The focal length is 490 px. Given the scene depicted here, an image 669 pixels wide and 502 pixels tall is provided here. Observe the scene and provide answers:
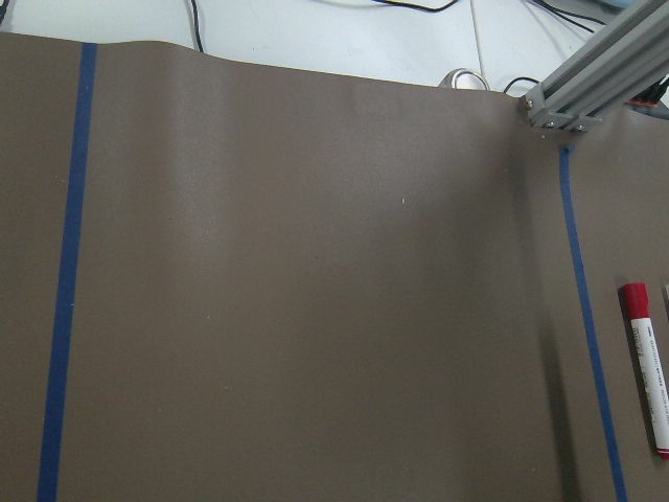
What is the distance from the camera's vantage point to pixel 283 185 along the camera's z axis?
1.205ft

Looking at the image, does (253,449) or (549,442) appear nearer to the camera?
(253,449)

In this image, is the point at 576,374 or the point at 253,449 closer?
the point at 253,449

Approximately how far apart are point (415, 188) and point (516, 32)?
14.51 inches

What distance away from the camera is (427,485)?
0.34 meters

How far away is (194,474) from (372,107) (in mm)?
305

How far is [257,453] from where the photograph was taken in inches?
12.31

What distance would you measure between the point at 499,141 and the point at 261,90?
0.21 m

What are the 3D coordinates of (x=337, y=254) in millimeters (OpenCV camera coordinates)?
(2, 1, 365)

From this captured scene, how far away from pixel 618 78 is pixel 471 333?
229 millimetres

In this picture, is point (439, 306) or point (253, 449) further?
point (439, 306)

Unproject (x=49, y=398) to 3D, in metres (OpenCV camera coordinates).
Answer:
(-0.170, 0.087, 0.289)

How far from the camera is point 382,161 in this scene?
1.302ft

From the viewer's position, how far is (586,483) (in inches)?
14.61

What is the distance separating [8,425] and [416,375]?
0.857 feet

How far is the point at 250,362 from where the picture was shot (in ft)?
1.07

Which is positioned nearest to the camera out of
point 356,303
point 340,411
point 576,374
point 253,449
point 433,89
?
point 253,449

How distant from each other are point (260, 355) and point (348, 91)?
0.743 ft

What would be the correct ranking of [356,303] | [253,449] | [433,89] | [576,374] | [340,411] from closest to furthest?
1. [253,449]
2. [340,411]
3. [356,303]
4. [576,374]
5. [433,89]

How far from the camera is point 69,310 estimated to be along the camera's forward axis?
30.4 centimetres

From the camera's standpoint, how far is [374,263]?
371mm

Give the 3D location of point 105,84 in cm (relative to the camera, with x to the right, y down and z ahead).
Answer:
(-16.5, -12.2, 34.9)

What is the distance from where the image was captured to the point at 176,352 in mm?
315
